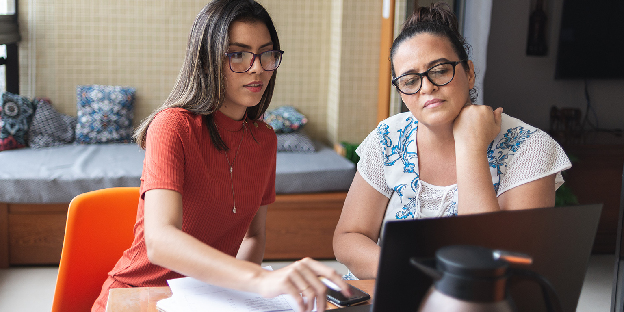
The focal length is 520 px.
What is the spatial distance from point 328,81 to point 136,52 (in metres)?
1.59

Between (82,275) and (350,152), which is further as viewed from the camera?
(350,152)

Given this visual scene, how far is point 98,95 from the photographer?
12.9 ft

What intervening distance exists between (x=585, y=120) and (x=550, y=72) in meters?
0.37

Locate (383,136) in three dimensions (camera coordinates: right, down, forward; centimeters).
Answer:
(22, -6, 158)

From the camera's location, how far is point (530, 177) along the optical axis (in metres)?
1.33

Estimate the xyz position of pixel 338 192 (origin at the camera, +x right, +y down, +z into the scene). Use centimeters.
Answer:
(17, 24, 339)

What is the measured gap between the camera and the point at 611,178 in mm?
3378

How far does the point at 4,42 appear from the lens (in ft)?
11.6

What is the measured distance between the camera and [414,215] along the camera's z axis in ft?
4.79

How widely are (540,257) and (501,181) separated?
0.68 m

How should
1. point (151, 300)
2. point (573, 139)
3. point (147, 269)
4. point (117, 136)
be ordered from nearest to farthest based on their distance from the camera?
1. point (151, 300)
2. point (147, 269)
3. point (573, 139)
4. point (117, 136)

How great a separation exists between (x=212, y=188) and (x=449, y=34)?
76cm

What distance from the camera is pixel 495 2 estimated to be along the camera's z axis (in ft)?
10.3

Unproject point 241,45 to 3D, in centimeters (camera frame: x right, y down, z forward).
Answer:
(-18, -29, 137)

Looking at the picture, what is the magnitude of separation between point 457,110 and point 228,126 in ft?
2.08

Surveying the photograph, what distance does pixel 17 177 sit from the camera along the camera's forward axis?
9.86ft

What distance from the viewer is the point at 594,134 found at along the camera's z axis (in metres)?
3.22

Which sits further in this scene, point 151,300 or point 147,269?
point 147,269

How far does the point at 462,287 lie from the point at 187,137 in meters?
0.85

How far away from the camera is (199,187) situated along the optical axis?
136cm

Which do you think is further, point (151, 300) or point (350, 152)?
point (350, 152)

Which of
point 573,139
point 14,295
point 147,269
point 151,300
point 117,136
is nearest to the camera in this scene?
point 151,300
